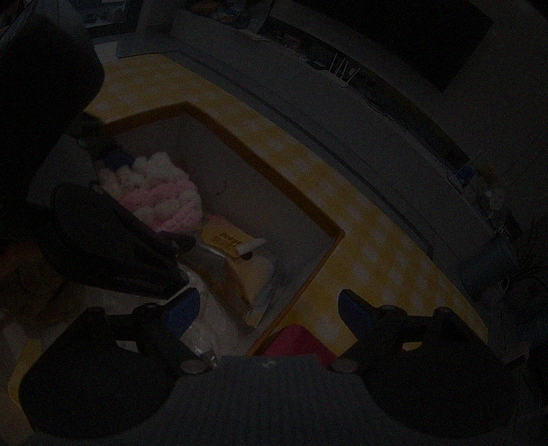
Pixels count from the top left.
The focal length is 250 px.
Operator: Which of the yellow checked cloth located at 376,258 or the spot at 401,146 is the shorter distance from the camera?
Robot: The yellow checked cloth located at 376,258.
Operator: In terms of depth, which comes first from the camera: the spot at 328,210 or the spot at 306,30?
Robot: The spot at 328,210.
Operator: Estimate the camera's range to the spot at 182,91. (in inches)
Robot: Approximately 17.2 inches.
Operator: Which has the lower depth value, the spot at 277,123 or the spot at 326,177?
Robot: The spot at 326,177.
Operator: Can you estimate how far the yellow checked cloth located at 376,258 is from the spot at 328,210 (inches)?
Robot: Approximately 4.3 inches.
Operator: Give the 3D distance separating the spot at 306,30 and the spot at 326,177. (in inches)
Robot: Approximately 67.1 inches.
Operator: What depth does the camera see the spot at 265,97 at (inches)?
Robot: Approximately 60.3 inches.
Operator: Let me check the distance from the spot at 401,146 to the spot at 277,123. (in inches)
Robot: Approximately 29.5 inches.
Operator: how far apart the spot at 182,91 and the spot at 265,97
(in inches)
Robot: Approximately 49.7 inches.
